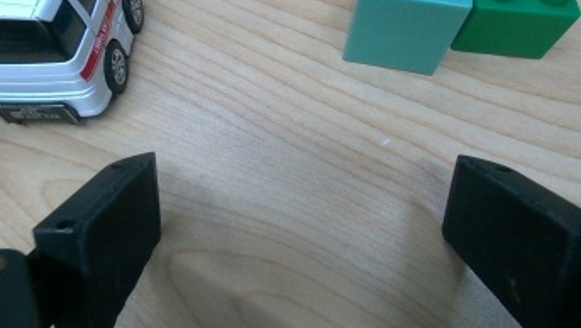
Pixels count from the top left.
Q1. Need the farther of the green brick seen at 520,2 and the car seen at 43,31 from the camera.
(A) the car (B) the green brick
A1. B

